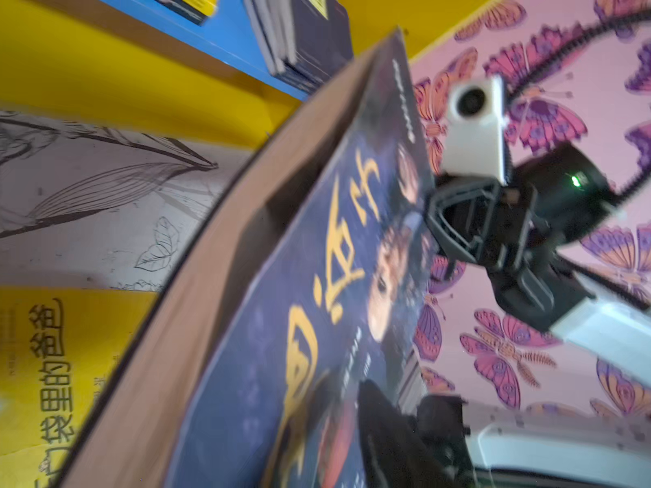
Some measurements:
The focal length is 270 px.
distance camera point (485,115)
234 millimeters
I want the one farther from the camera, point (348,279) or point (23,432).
point (23,432)
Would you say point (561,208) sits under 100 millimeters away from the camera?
no
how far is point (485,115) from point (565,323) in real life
216 millimeters
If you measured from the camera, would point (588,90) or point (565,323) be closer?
point (565,323)
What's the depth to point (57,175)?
218 millimeters
